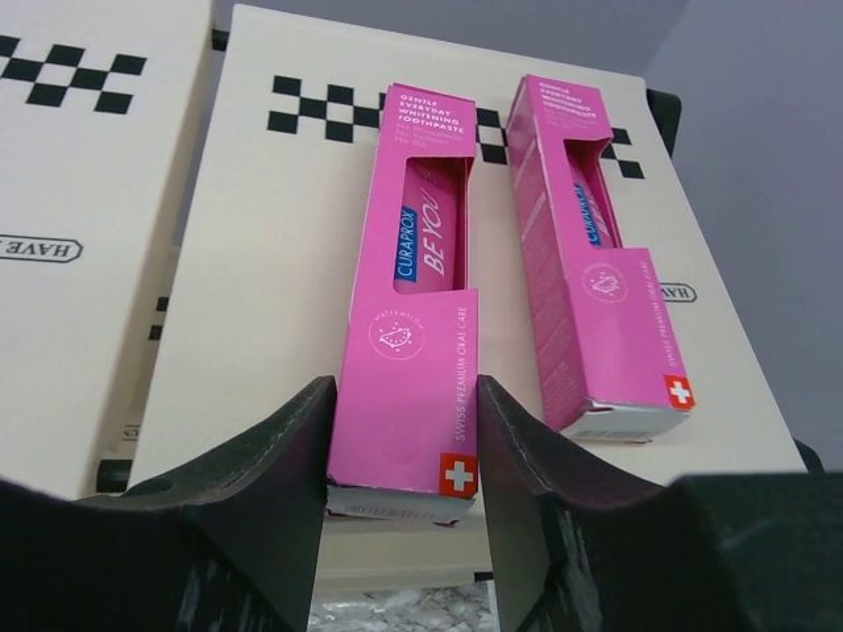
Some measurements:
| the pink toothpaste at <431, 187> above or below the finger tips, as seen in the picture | above |
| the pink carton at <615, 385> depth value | 149 mm |
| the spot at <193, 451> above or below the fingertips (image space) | below |
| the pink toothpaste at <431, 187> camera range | 190 mm |
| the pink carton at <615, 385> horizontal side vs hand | right |
